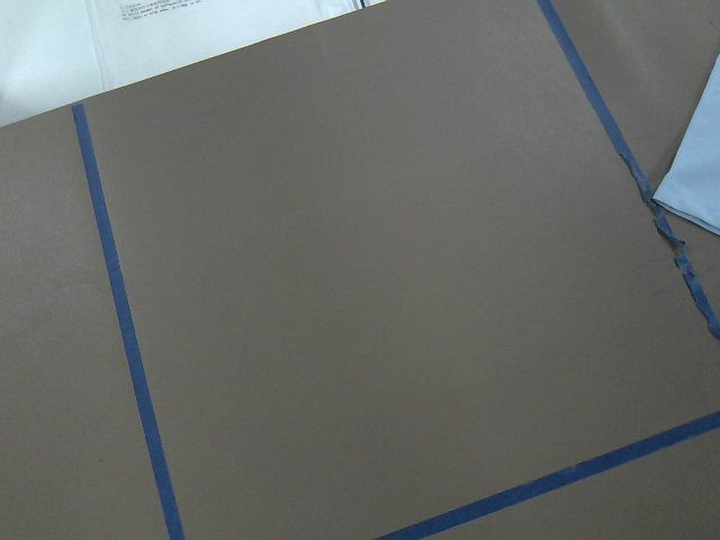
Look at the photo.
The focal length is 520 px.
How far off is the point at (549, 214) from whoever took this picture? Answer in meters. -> It's roughly 0.401 m from the lens.
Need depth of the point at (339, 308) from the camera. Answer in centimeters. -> 39.1 cm, roughly.
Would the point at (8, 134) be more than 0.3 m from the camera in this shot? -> yes
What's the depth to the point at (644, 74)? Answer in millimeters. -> Estimated at 426 mm.
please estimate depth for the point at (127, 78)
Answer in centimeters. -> Roughly 56.7 cm from the viewpoint.
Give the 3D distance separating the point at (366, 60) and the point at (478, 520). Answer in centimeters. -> Roughly 36.5 cm in a straight line.
